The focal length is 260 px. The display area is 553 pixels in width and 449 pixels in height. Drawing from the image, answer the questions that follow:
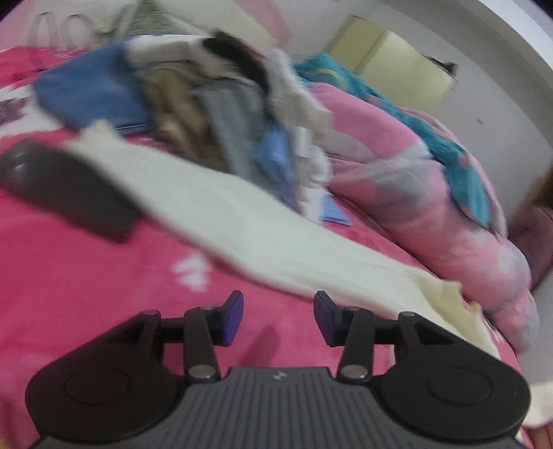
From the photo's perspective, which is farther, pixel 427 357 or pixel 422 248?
pixel 422 248

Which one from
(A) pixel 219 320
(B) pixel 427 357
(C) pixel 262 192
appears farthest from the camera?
(C) pixel 262 192

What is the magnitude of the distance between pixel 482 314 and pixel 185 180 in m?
0.996

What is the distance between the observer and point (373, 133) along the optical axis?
21.59 inches

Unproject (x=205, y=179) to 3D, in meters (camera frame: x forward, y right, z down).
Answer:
(0.254, -0.076, -0.060)

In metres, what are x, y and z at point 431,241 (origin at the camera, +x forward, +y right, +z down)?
(0.581, 0.388, 0.012)

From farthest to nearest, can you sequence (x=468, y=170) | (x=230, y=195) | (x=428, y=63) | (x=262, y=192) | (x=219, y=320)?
(x=428, y=63), (x=468, y=170), (x=262, y=192), (x=230, y=195), (x=219, y=320)

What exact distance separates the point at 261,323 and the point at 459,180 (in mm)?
646

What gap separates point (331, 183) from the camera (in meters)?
0.602

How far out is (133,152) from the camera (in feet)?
0.714

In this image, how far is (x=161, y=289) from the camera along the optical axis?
15.6 cm

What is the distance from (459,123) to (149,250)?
9.070 ft

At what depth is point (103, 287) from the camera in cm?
12.9

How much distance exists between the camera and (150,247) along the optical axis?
0.175 metres

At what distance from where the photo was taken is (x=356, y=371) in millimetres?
62

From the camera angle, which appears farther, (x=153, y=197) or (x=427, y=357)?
(x=153, y=197)

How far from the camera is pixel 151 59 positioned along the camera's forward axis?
260 mm

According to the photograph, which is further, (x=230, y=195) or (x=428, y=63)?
(x=428, y=63)

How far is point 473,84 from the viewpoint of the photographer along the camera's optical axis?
169.7 centimetres

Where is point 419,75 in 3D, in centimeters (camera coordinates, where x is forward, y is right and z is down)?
(162.3, 117.0, -136.0)

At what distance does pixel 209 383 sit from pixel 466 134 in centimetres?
279.7

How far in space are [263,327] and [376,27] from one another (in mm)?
2528

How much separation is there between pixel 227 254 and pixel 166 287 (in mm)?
60
